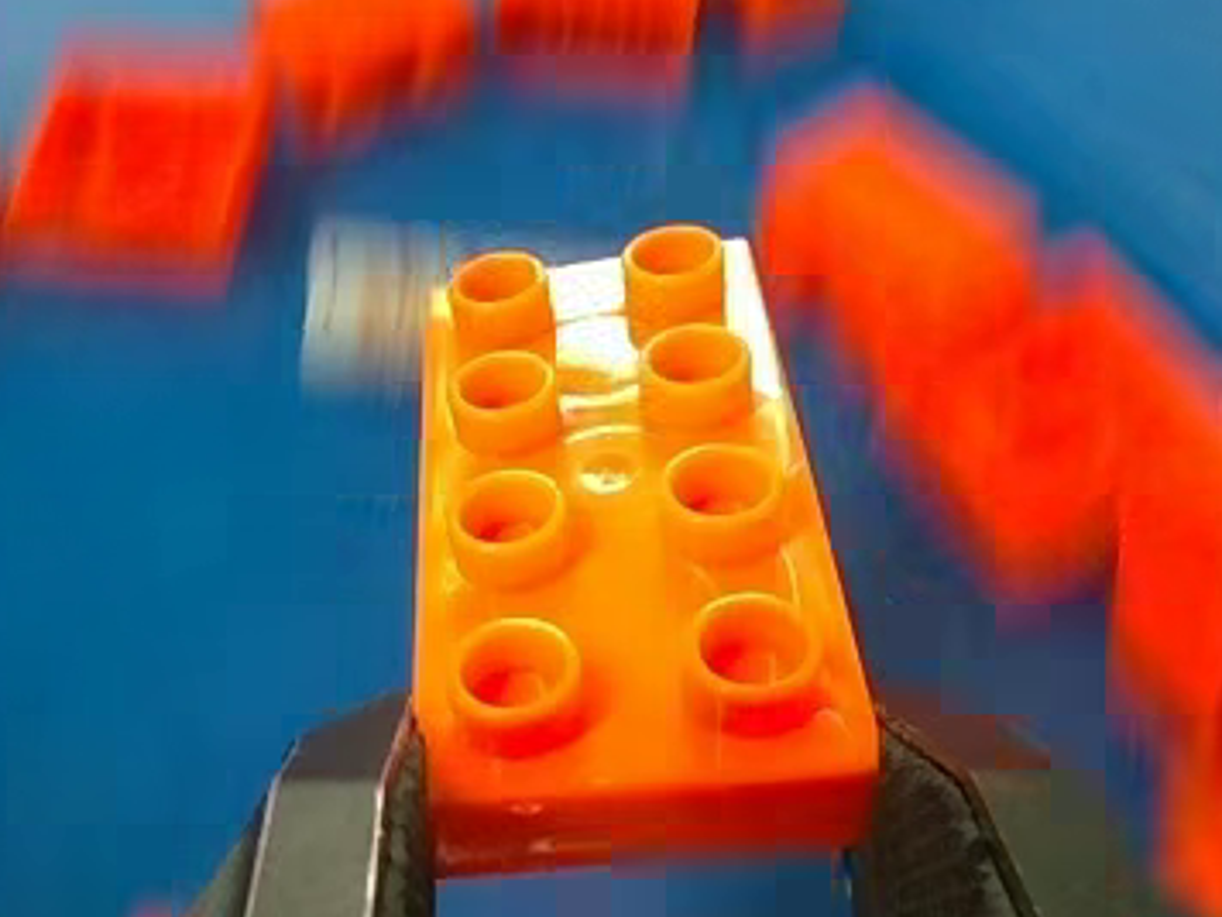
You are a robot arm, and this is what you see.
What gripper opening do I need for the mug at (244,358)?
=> mug not found
